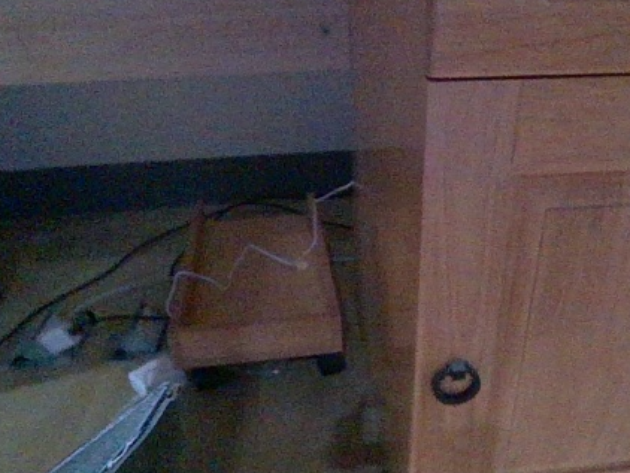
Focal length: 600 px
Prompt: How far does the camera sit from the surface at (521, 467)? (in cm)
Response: Approx. 51.0 cm

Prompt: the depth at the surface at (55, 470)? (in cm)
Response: Approx. 7.7 cm

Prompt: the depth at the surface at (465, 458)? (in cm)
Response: Approx. 50.0 cm

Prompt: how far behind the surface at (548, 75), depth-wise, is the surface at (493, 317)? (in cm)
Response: Approx. 7.7 cm

